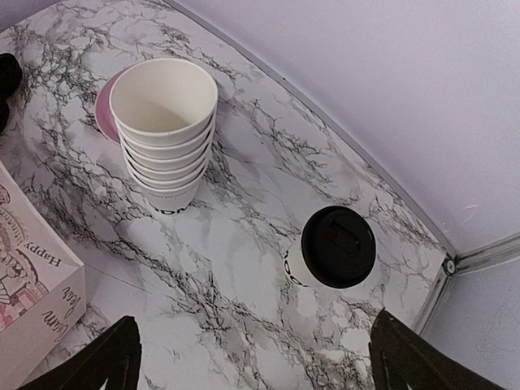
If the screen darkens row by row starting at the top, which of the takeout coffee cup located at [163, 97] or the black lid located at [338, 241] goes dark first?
the takeout coffee cup
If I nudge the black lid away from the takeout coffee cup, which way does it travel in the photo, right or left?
right
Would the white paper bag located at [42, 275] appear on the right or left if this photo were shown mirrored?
right
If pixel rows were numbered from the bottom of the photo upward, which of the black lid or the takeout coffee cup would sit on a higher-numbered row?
the takeout coffee cup
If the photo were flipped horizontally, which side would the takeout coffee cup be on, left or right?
right
